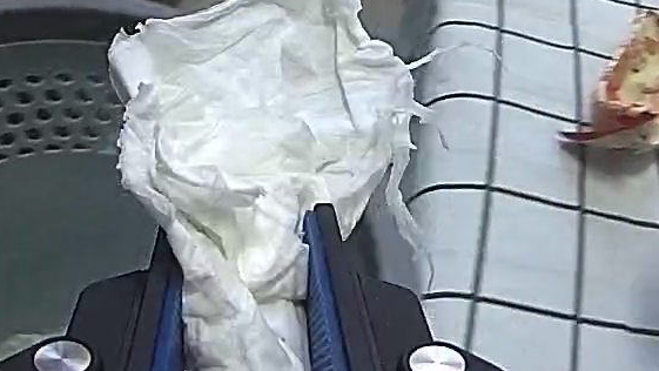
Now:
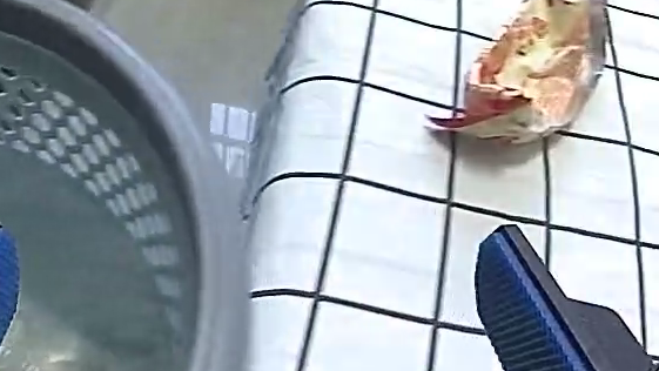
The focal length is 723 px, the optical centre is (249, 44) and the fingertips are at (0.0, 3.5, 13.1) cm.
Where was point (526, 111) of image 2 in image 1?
[650, 125]
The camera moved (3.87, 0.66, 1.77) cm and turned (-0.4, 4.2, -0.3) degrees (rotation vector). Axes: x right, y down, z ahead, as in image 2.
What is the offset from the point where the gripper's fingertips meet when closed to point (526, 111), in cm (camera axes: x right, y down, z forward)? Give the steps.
Same point in image 1: (650, 125)
Lens distortion: too large to triangulate
Depth ≈ 23.9 cm
Right of the camera ≈ 9.7 cm
Down from the camera ≈ 2.3 cm
Offset = (right, down, depth) - fingertips = (9.7, 2.3, 23.9) - (0.0, 3.5, 13.1) = (9.7, -1.2, 10.8) cm
Is that point where the fingertips would close? no
